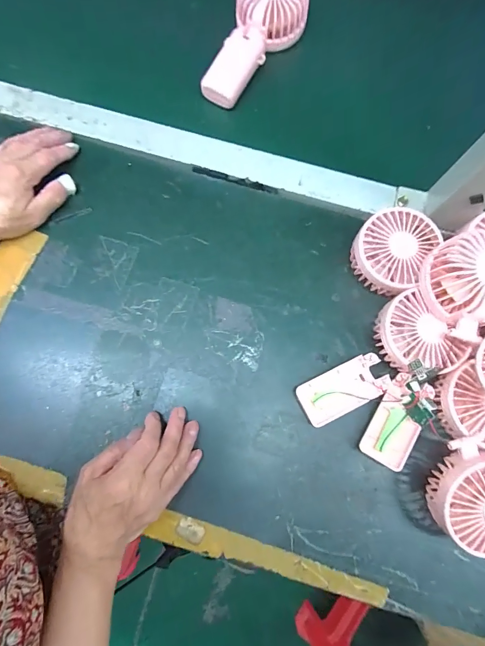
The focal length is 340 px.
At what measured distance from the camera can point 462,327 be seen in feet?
1.035

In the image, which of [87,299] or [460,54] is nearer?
[87,299]

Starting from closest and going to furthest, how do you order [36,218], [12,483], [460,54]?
[12,483] < [36,218] < [460,54]

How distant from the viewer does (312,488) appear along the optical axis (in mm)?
331

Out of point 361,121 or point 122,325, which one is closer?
point 122,325

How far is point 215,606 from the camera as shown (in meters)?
0.932

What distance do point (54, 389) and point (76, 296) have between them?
0.337 ft

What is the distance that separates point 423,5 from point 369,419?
1.982 feet

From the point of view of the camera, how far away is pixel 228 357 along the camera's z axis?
36.0cm

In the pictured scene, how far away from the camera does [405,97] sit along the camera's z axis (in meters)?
0.584

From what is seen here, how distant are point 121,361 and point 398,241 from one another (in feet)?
1.030

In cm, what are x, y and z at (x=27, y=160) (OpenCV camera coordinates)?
(-23.2, -17.3, 36.7)

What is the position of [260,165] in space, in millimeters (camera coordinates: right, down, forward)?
(21, -182, 412)

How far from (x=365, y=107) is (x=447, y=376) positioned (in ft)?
1.577

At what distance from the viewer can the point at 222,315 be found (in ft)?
1.224

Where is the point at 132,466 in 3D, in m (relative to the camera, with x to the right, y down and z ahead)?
(-0.095, 0.125, 0.279)

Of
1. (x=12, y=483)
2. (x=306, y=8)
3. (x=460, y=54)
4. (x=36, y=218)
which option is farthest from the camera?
(x=460, y=54)

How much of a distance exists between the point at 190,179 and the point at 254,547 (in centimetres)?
40.7

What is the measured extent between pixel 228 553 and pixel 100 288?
0.306m

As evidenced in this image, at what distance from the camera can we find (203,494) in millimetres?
322

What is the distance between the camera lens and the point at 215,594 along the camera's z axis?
0.944 metres

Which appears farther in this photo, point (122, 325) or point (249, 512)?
point (122, 325)

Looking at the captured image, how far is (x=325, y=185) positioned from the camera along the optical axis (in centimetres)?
40.9
